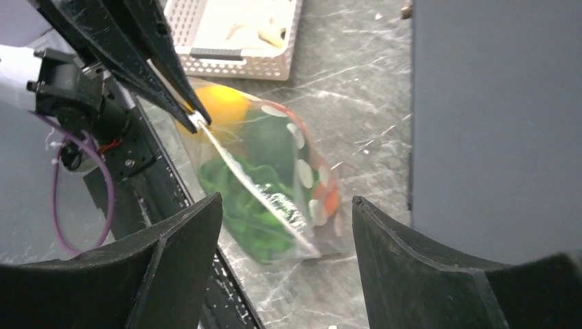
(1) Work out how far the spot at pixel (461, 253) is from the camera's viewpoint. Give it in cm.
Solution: 7.6
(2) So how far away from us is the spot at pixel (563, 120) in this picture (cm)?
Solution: 14.3
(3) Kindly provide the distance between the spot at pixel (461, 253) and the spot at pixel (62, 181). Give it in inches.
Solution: 23.1
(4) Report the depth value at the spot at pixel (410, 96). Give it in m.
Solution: 0.470
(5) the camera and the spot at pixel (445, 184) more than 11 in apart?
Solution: no
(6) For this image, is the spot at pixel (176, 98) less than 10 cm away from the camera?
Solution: no
